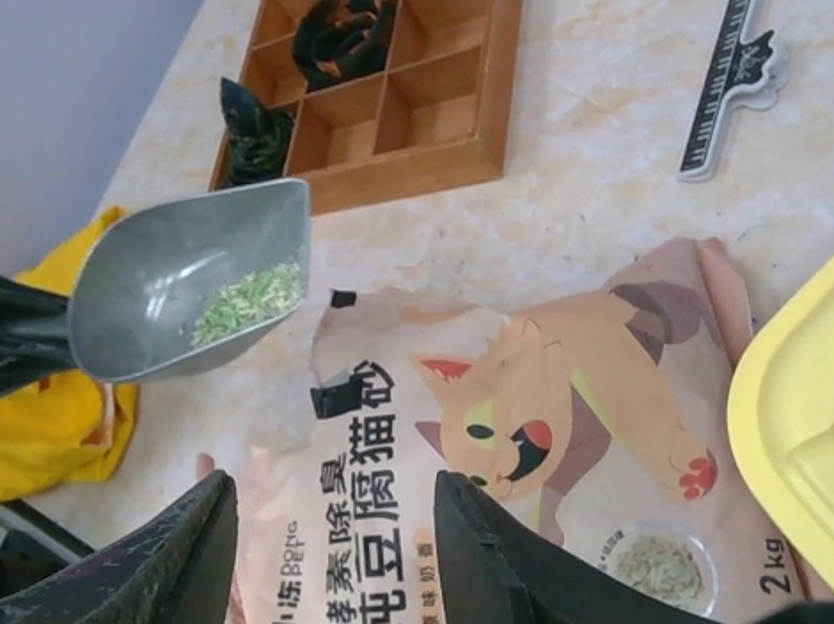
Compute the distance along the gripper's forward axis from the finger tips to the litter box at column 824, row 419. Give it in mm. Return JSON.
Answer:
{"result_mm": 80}
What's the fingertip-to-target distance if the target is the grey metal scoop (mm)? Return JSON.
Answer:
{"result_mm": 217}
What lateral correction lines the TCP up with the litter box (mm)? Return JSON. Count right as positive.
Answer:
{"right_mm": 183}
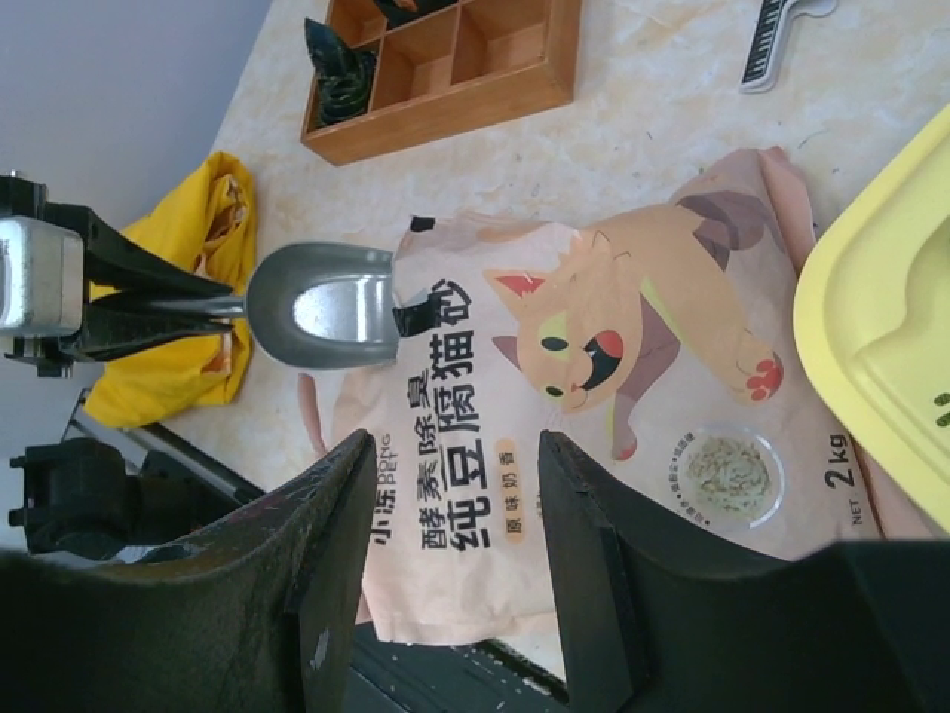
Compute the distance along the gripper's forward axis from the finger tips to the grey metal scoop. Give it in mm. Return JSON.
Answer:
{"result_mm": 187}
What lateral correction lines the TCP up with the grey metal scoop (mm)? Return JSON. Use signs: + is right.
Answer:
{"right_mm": -98}
